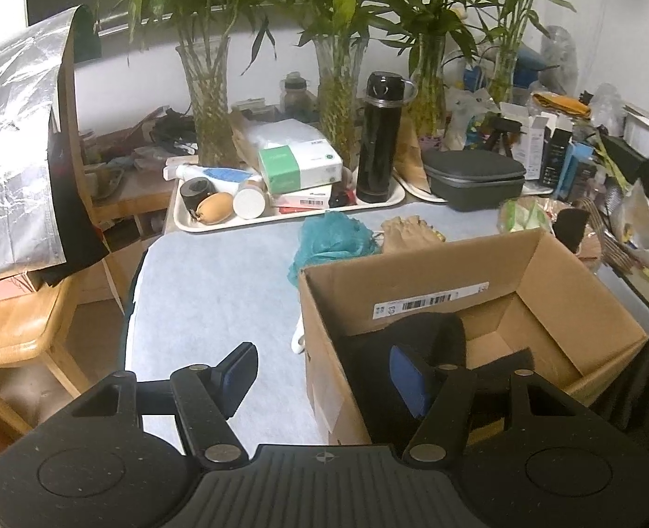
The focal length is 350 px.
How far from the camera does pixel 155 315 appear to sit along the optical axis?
419 mm

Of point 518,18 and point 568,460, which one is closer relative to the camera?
point 568,460

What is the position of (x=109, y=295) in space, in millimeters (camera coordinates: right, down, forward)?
(-722, 104, 995)

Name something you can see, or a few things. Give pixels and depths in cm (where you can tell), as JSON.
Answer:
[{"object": "open cardboard box", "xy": [556, 282], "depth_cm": 29.1}, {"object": "grey zip case", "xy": [474, 179], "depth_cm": 56.9}, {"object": "teal mesh sponge", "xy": [332, 240]}, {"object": "white tray", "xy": [197, 226], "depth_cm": 55.4}, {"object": "tan cloth glove", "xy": [407, 233], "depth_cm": 43.8}, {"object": "black flask", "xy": [381, 137], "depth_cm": 55.2}]

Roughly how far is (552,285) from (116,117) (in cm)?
128.3

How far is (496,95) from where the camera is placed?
73.9cm

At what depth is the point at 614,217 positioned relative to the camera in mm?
566

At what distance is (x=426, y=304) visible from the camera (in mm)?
303

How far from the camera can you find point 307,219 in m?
0.448

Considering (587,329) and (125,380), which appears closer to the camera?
(125,380)

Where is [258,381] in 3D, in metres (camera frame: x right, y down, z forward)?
(-0.071, 0.126, 0.354)

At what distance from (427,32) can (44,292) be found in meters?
0.908

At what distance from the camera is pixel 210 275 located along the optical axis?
1.556 ft

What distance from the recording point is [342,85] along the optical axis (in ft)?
1.984

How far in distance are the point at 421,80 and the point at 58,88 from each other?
0.789 m

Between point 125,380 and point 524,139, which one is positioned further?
point 524,139

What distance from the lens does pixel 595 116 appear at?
0.712m

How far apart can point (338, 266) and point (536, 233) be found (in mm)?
212
